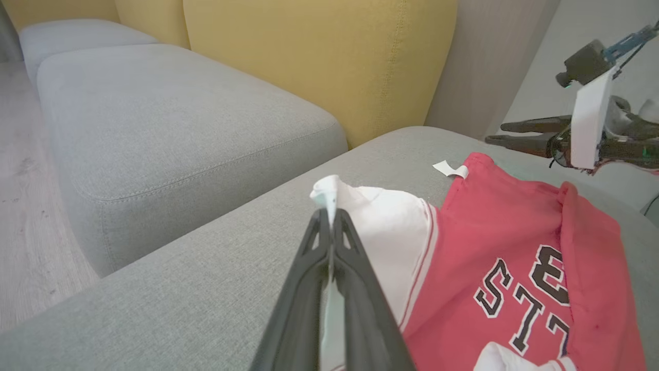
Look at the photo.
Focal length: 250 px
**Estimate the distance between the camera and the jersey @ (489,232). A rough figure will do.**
0.26 m

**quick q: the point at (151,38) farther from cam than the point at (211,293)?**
yes

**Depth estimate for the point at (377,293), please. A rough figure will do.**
0.07 m

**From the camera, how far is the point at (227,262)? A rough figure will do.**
0.24 m

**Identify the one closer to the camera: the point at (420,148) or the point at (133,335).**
the point at (133,335)

